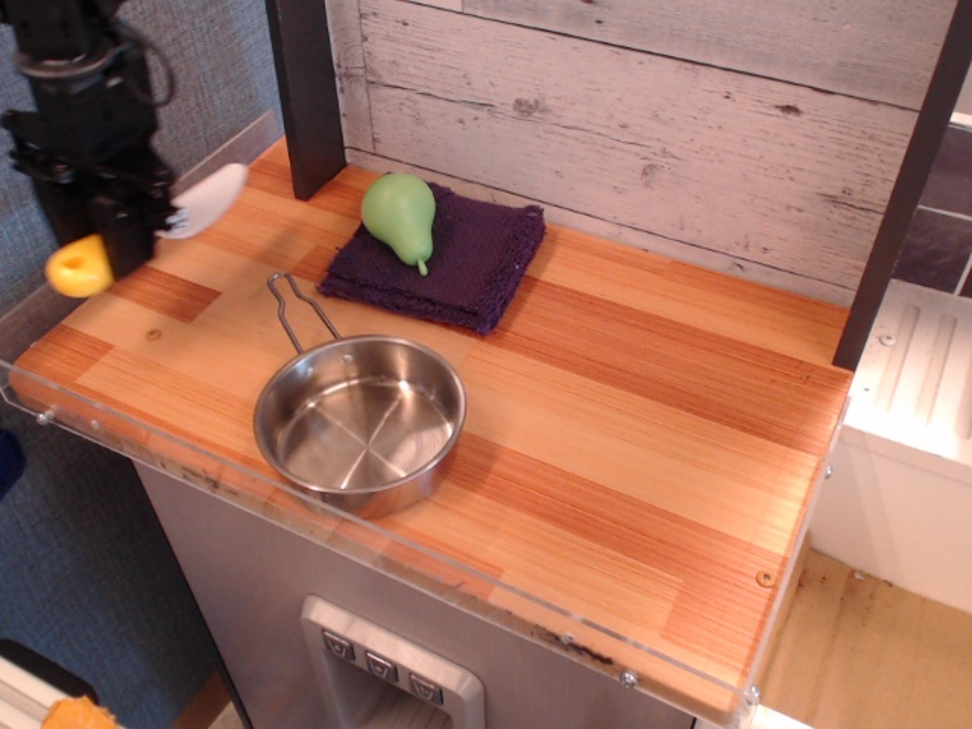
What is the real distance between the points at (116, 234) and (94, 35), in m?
0.089
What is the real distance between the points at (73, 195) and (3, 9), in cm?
9.5
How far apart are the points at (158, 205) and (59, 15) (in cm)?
8.9
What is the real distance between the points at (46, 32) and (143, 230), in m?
0.104
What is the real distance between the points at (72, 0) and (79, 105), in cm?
4.5
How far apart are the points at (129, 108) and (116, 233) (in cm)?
5.8
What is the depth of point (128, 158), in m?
0.424
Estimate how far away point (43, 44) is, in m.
0.387
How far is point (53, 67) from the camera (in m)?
0.388
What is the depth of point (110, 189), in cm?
43.0
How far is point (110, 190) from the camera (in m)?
0.429
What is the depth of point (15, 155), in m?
0.452
